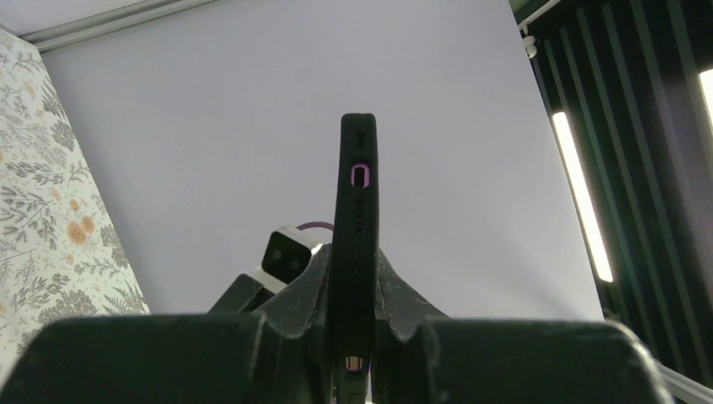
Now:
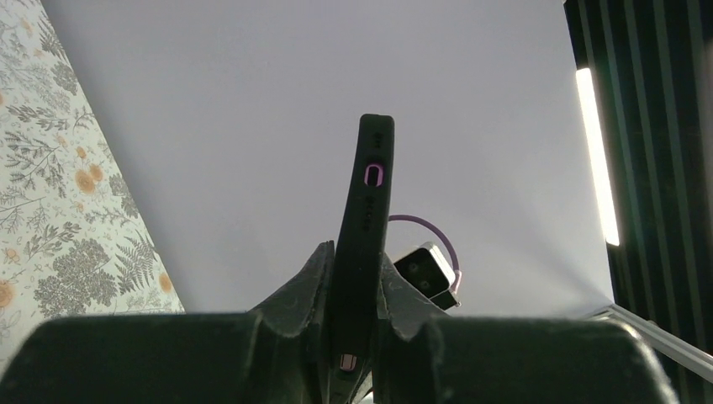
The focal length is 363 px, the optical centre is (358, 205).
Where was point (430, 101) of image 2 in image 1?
[413, 146]
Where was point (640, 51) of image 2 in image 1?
[608, 96]
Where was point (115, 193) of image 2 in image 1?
[106, 243]
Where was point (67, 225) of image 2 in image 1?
[56, 277]
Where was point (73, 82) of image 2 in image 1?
[71, 138]
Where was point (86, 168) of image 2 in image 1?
[78, 220]
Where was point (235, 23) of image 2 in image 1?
[227, 81]
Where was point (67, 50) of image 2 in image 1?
[67, 110]
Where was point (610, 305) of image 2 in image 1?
hidden
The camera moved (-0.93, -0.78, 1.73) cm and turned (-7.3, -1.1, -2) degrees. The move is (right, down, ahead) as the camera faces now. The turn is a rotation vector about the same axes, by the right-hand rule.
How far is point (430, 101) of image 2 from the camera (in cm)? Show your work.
In image 1: (413, 146)
Lens distortion: small
With the camera's turn undone = (413, 146) rotated by (7.3, 1.1, 2) degrees = (425, 99)
Disparity in x = 425 − 430 = -5 px, too small to triangulate
Estimated depth ≈ 74.3 cm
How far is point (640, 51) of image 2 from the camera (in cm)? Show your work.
In image 1: (608, 96)
Lens distortion: small
With the camera's turn undone = (608, 96) rotated by (7.3, 1.1, 2) degrees = (635, 51)
Disparity in x = 635 − 640 = -5 px, too small to triangulate
Estimated depth ≈ 185.6 cm
